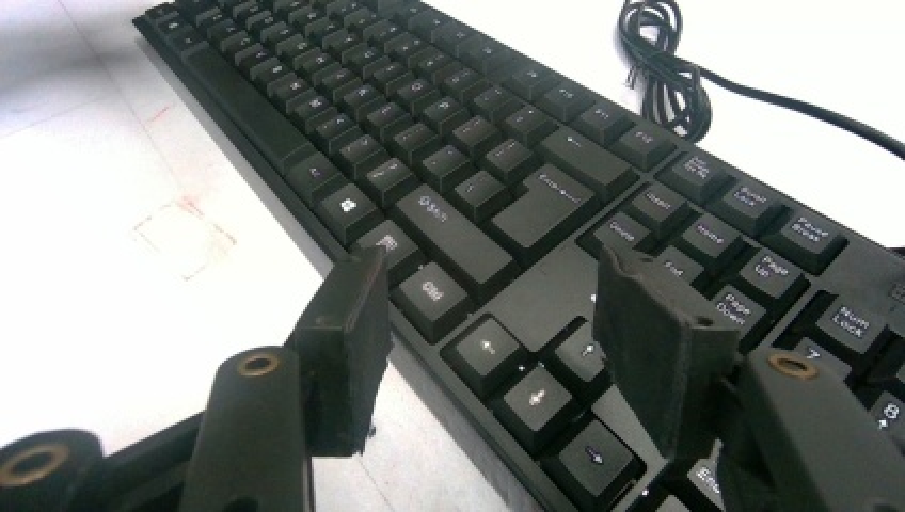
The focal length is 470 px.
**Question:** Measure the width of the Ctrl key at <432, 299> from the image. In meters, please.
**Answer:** ~0.018 m.

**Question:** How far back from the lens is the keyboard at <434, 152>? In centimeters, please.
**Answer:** ~17.9 cm.

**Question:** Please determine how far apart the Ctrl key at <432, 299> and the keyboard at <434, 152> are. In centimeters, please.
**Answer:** ~6.6 cm.

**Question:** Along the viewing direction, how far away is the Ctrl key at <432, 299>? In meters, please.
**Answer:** ~0.139 m.

